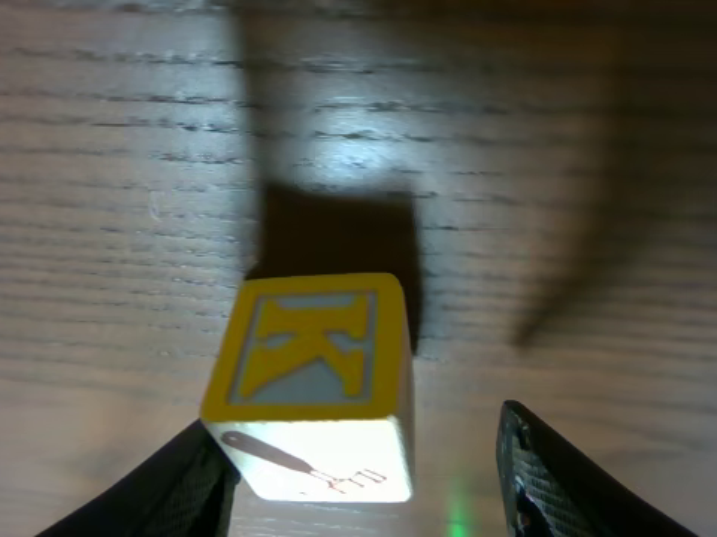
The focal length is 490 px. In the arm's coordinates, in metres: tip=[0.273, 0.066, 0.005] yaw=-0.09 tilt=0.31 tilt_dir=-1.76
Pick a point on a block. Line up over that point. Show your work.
Block: pixel (308, 400)
Going straight down, the gripper lands at: (357, 444)
Error right in the image ≈ -0.008 m
Error up in the image ≈ 0.028 m
Image right, in the arm's axes = (cos(yaw), sin(yaw)) = (cos(-0.09), sin(-0.09)) = (0.996, -0.090)
Image up, in the arm's axes = (-sin(yaw), cos(yaw)) = (0.090, 0.996)
Move = error right × image right + error up × image up = -0.008 × (0.996, -0.090) + 0.028 × (0.090, 0.996) = (-0.005, 0.029) m
New position = tip + move = (0.273, 0.066) + (-0.005, 0.029) = (0.268, 0.095) m
Distance to move = √((-0.005)² + 0.029²) = 0.029 m
Lined up already (within 0.02 m)? 0.029 ≥ 0.02, so no
